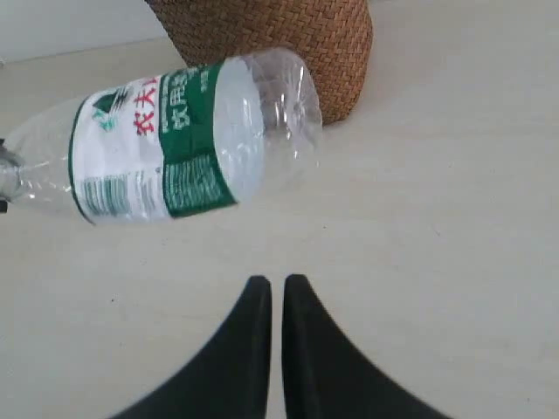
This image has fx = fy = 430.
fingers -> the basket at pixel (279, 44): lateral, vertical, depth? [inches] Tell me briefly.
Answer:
Go 0 in right, 2 in up and 12 in forward.
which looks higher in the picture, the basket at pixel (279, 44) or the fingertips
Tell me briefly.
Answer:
The basket at pixel (279, 44) is higher in the picture.
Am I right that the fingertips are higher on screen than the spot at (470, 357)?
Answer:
Yes.
